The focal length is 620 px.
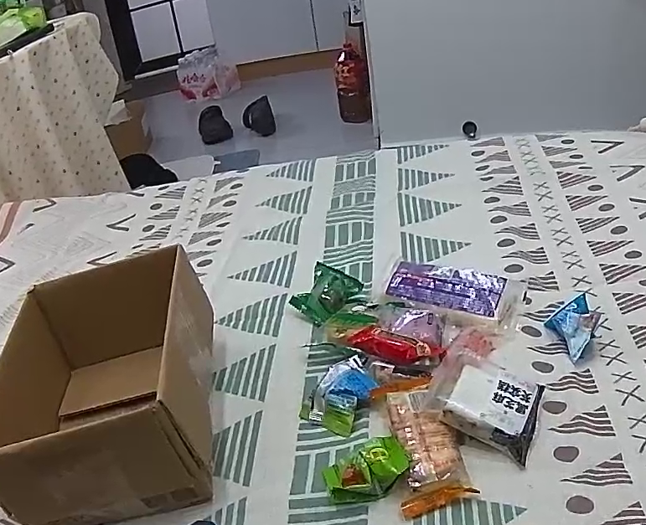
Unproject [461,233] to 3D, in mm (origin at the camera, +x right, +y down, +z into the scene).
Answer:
(143, -32, 645)

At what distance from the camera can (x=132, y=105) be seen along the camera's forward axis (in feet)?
8.016

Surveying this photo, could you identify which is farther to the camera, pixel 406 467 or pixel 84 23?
pixel 84 23

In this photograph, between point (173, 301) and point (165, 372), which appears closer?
point (165, 372)

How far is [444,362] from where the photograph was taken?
0.457 metres

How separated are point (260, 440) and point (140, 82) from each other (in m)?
3.366

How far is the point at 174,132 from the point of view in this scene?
252.5cm

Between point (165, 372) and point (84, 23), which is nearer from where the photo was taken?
point (165, 372)

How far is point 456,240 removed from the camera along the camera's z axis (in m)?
0.635

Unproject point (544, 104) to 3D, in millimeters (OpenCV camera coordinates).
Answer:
(639, -493, 1752)

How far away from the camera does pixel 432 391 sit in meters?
0.419

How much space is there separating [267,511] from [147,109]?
284.4cm

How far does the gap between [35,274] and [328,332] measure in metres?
0.489

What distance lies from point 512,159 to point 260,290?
36.7cm

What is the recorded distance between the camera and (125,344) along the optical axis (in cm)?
55.2

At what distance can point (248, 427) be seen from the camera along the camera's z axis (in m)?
0.463

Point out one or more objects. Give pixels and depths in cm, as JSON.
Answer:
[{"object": "empty box", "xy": [98, 394], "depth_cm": 51.8}, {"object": "snacks", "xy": [425, 378], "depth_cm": 44.6}]

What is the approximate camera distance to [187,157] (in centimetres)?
225.9
